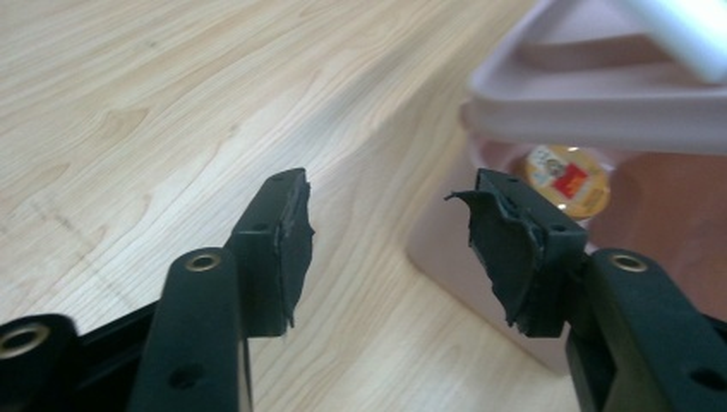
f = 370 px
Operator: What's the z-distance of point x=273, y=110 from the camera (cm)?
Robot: 30.7 cm
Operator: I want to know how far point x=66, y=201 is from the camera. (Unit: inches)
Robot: 9.7 in
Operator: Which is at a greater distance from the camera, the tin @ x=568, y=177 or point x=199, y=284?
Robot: The tin @ x=568, y=177
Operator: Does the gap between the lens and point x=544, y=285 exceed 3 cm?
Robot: Yep
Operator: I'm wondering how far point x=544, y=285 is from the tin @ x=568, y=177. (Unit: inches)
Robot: 9.8 in
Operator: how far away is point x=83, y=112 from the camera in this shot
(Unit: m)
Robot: 0.277 m
